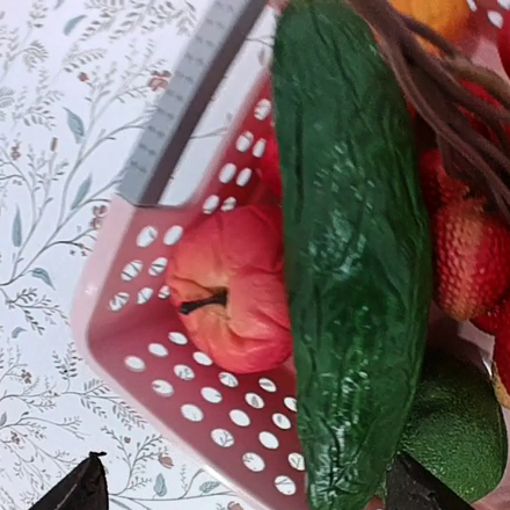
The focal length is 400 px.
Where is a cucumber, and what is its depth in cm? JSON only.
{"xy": [357, 232], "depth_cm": 9.3}
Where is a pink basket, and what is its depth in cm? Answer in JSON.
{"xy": [233, 422], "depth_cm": 14.8}
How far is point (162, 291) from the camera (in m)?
0.16
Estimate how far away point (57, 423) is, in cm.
28.6
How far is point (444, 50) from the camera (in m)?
0.06
